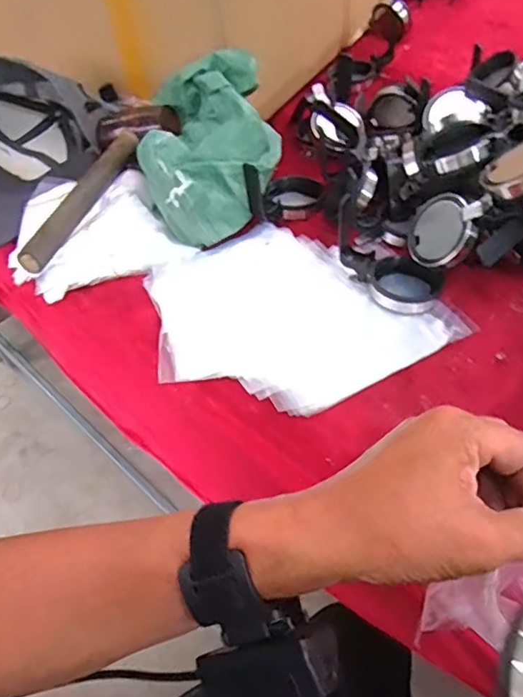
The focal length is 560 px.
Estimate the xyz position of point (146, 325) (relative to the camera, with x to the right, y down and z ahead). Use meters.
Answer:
(-0.116, -0.023, 0.568)

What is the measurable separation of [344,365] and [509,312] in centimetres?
17.1

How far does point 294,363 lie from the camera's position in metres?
0.51

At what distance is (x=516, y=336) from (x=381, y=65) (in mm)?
575

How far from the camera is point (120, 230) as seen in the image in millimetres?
627

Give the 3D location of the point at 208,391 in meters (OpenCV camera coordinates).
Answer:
(-0.048, 0.039, 0.509)

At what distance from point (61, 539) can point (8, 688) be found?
82 mm

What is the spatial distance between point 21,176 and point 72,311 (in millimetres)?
266

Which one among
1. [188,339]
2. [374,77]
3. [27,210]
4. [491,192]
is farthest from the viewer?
[374,77]

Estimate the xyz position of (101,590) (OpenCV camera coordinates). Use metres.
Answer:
(-0.080, 0.121, 0.281)

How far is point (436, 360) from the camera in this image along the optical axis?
501mm

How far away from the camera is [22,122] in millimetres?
762

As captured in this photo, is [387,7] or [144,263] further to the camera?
[387,7]

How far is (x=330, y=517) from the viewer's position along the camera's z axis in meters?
0.25

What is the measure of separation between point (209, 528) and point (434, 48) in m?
0.95

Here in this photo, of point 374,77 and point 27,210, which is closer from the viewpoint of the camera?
point 27,210

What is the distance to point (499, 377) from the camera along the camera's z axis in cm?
48.5

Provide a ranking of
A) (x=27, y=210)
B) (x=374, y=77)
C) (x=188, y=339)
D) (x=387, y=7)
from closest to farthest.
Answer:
(x=188, y=339) < (x=27, y=210) < (x=374, y=77) < (x=387, y=7)

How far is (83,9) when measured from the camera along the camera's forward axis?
1121mm

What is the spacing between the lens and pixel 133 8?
71.7 cm

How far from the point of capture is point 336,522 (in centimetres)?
24.9

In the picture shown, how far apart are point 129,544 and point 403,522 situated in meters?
0.14

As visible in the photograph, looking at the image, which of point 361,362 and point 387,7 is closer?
point 361,362
